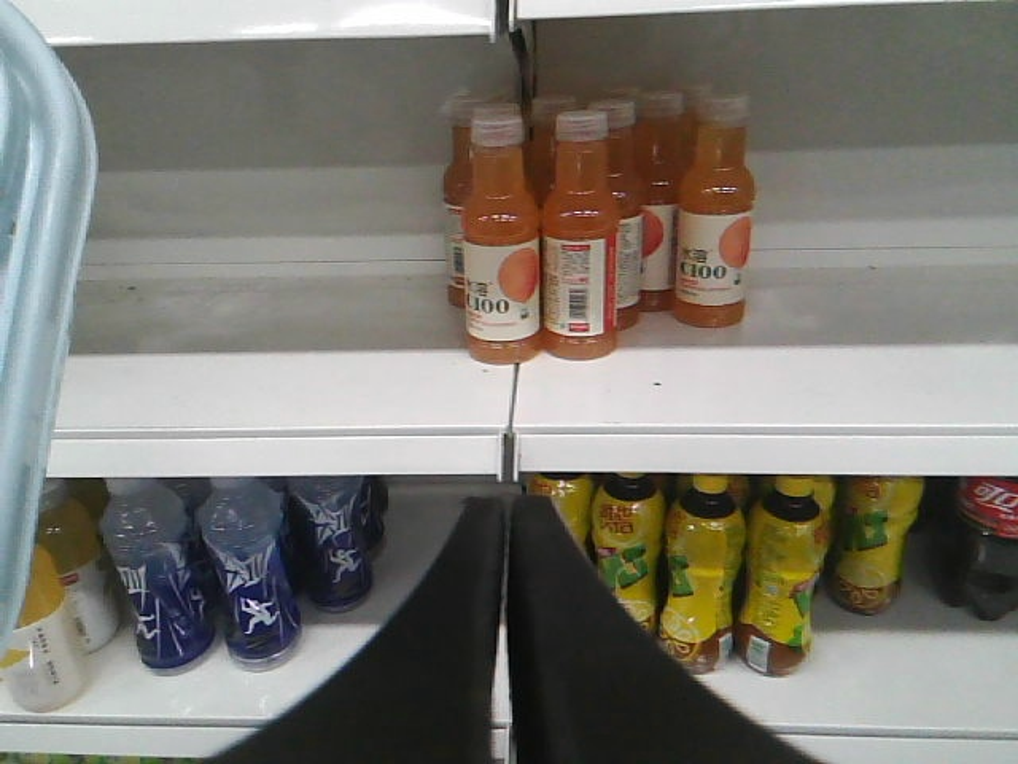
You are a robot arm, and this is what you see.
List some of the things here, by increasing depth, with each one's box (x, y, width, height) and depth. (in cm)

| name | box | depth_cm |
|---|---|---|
| light blue plastic object | [0, 0, 97, 654] | 18.5 |
| orange sauce bottle | [542, 110, 77, 250] | 61.2 |
| orange sauce bottle | [463, 110, 78, 254] | 61.3 |
| orange sauce bottle | [590, 99, 54, 230] | 65.0 |
| yellow bottle | [735, 476, 91, 200] | 65.9 |
| orange sauce bottle | [526, 94, 51, 113] | 65.9 |
| yellow bottle | [659, 474, 87, 199] | 66.5 |
| orange sauce bottle | [673, 96, 83, 232] | 66.7 |
| yellow bottle | [592, 473, 73, 160] | 69.1 |
| white bottle | [197, 477, 104, 193] | 69.5 |
| white bottle | [100, 479, 115, 194] | 69.5 |
| yellow bottle | [0, 546, 84, 165] | 69.7 |
| orange sauce bottle | [635, 91, 49, 221] | 69.9 |
| orange sauce bottle | [676, 83, 37, 105] | 70.2 |
| orange sauce bottle | [442, 96, 42, 211] | 72.4 |
| yellow bottle | [38, 479, 81, 174] | 72.5 |
| yellow bottle | [830, 476, 94, 138] | 73.2 |
| dark soda bottle | [934, 476, 84, 145] | 74.9 |
| dark blue bottle | [288, 476, 84, 135] | 80.6 |

